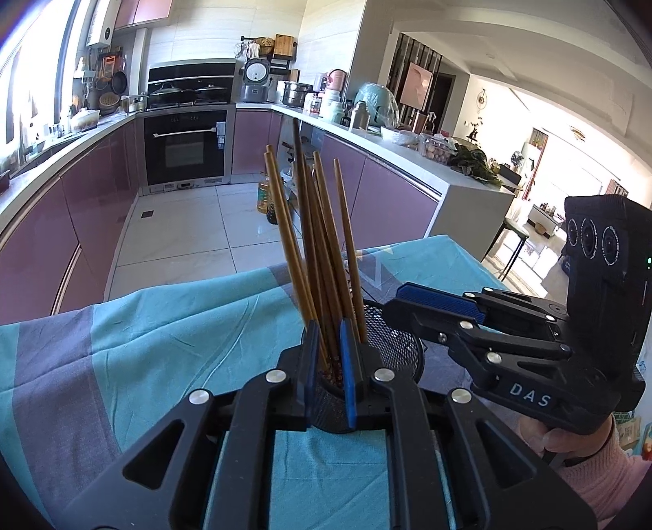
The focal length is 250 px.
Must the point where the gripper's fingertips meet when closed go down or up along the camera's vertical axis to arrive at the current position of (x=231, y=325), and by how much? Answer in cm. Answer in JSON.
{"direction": "down", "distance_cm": 3.3}

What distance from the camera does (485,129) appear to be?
3406 millimetres

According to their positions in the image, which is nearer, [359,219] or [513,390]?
[513,390]

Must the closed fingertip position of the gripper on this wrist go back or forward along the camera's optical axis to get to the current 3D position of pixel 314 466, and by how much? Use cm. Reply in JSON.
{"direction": "forward", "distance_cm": 2.9}

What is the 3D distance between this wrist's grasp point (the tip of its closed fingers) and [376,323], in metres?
0.095

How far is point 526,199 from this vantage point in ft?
11.232

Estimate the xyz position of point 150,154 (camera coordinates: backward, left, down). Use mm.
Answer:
(-1591, 1513, -913)

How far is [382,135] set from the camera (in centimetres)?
100.0

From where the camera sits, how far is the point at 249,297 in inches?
10.97

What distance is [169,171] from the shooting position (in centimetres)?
179.2

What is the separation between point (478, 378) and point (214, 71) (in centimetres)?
266.0

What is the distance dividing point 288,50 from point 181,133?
4.522 ft

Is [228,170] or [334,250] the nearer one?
[334,250]

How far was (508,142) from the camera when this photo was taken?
3.422 m

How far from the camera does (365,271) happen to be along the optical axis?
376 mm

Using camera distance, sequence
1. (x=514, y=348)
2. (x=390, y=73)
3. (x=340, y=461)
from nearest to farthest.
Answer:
(x=514, y=348) → (x=340, y=461) → (x=390, y=73)

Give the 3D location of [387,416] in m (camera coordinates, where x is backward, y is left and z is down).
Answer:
(-0.062, -0.017, 0.046)

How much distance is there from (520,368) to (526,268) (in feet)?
12.639

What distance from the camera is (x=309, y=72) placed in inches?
70.73

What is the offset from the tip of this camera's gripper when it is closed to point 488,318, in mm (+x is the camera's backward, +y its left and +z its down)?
(-17, -113, 5)

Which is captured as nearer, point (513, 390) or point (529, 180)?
point (513, 390)

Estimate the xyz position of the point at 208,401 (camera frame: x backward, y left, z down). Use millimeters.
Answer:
(-61, 36, 42)

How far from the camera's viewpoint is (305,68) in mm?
1843

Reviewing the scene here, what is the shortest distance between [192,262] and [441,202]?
50.85 inches

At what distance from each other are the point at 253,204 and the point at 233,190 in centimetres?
34.3

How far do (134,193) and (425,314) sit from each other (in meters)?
2.349

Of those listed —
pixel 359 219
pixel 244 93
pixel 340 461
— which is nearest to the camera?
pixel 340 461
